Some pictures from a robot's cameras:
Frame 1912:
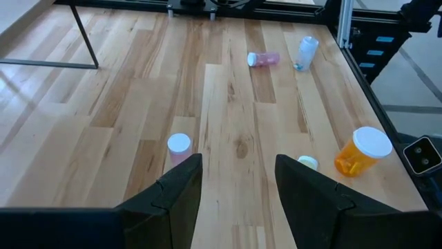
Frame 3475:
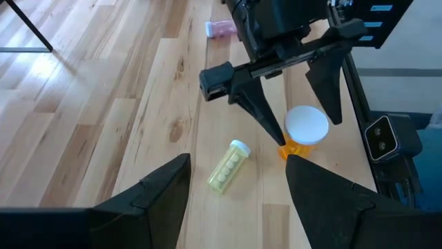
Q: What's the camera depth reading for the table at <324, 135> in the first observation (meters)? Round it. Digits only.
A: 0.36
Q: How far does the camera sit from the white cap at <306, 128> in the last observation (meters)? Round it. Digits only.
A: 0.23
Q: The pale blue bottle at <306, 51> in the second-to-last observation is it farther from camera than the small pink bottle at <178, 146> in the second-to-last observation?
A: Yep.
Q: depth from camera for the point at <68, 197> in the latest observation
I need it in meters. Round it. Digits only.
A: 0.27
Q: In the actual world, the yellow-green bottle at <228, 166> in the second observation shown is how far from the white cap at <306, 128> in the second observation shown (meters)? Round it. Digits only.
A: 0.11
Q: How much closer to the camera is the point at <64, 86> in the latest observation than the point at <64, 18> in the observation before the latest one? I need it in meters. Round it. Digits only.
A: 0.15
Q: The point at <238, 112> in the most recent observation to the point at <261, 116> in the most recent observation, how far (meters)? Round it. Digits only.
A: 0.09
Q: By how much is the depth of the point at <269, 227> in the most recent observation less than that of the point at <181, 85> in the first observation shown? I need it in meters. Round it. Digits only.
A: 0.16
